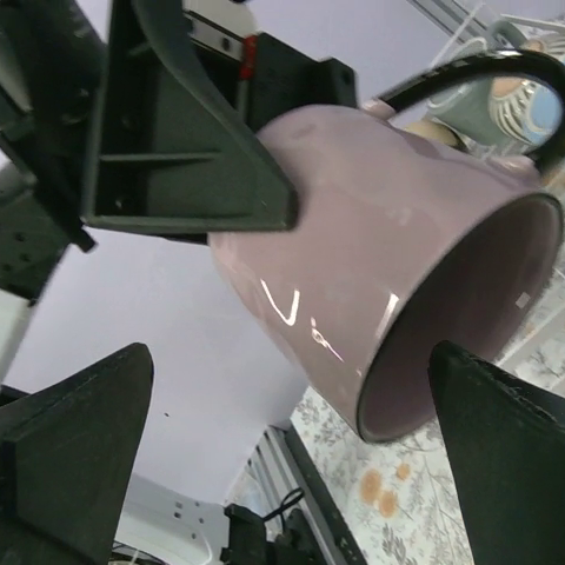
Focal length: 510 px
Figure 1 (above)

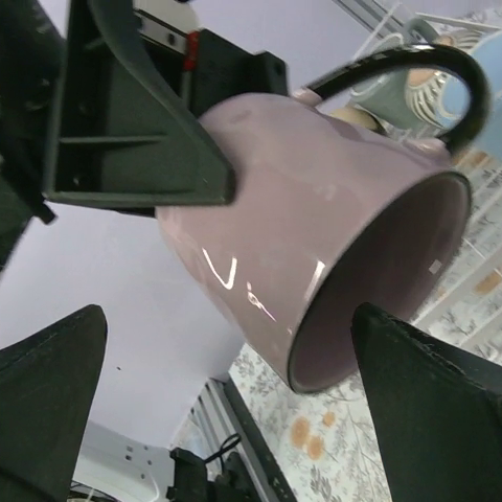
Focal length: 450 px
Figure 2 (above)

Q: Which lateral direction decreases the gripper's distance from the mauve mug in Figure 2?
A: right
